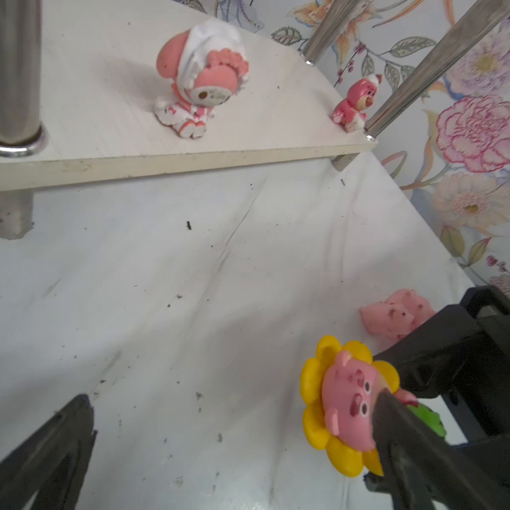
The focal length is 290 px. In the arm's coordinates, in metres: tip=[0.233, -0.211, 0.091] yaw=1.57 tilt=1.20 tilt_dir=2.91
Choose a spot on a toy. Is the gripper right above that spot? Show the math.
Toy: at (343, 406)
Going straight down, the gripper lands at: (149, 444)
Gap right in the image ≈ 0.063 m
Gap up in the image ≈ 0.009 m
Image right, in the arm's axes = (cos(yaw), sin(yaw)) = (cos(1.57), sin(1.57)) = (0.001, 1.000)
Image up, in the arm's axes = (-sin(yaw), cos(yaw)) = (-1.000, 0.001)
Move = gap right × image right + gap up × image up = 0.063 × (0.001, 1.000) + 0.009 × (-1.000, 0.001) = (-0.009, 0.063) m
Target = tip + move = (0.233, -0.211) + (-0.009, 0.063) = (0.224, -0.148) m
Length of the move = √((-0.009)² + 0.063²) = 0.064 m
Lined up (within 0.02 m)? 0.064 ≥ 0.02, so no
